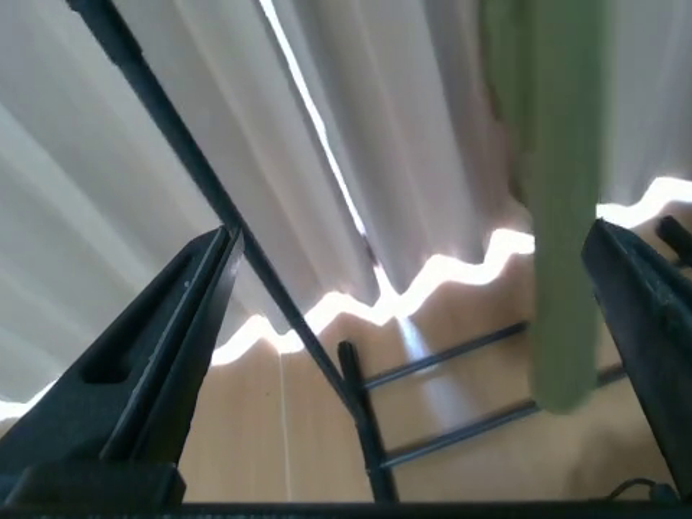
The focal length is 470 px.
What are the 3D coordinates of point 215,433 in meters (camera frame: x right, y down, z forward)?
(-0.262, 0.352, 0.966)

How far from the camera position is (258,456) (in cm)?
90.3

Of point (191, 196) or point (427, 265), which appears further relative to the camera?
point (427, 265)

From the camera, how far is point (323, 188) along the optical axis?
2.567ft

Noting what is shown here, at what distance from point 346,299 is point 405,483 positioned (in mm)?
380

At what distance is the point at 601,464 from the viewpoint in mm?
706

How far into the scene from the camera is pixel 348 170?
77.8cm

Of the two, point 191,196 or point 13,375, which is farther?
point 13,375

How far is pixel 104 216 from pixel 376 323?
0.550 m

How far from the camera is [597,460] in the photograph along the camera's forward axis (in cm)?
71.3

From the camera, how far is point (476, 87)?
0.710 meters

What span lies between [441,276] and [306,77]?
539mm

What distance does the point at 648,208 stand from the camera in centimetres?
89.6

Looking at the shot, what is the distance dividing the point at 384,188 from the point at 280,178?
0.182 m

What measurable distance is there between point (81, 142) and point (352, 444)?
2.134ft

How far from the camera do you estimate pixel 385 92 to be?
26.84 inches

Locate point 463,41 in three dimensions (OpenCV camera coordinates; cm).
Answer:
(16.3, -30.4, 64.1)

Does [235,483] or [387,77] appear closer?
[387,77]

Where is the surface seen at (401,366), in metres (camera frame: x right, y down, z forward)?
(0.110, 0.211, 0.922)

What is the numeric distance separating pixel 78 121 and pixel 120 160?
0.227 feet

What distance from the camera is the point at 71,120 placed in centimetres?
63.7
